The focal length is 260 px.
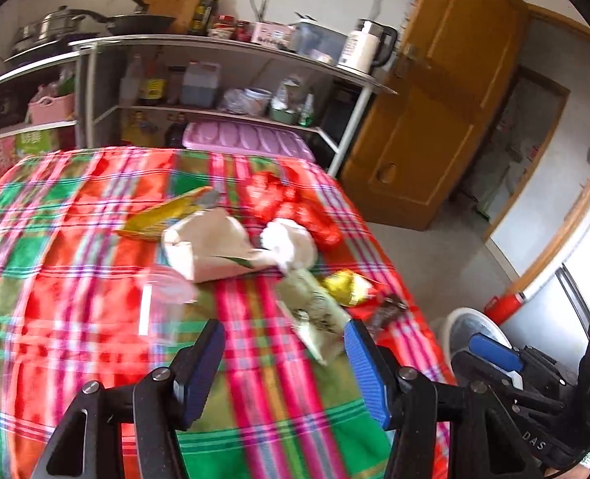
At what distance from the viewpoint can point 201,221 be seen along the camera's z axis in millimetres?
224

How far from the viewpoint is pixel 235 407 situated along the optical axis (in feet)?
0.451

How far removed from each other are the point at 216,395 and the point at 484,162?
141.30 inches

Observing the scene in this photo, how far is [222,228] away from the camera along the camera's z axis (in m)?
0.241

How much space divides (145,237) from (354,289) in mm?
195

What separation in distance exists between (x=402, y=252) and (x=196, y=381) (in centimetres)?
144.7

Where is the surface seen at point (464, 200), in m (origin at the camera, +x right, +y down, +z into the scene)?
(2.100, -0.524, 2.636)

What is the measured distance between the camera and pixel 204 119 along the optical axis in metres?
1.057

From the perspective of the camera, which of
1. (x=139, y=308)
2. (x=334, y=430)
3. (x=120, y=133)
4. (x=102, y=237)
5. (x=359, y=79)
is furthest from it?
(x=120, y=133)

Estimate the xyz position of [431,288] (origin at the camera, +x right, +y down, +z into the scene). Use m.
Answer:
(0.740, 0.254, 1.218)

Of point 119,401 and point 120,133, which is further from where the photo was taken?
point 120,133

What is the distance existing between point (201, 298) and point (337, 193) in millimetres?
282

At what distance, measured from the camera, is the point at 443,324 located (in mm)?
338

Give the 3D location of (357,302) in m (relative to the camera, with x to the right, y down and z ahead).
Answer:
(0.055, 0.054, 0.213)

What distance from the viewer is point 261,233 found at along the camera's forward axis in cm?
27.9

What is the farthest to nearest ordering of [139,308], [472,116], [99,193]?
[472,116]
[99,193]
[139,308]

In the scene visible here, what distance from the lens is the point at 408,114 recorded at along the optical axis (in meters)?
1.026

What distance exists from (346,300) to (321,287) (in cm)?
2.8

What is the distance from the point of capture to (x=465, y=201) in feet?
8.697

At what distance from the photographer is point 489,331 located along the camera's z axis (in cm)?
37.3

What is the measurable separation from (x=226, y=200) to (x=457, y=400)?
300 mm

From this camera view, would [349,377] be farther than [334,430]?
Yes

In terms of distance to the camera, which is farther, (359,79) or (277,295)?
(359,79)
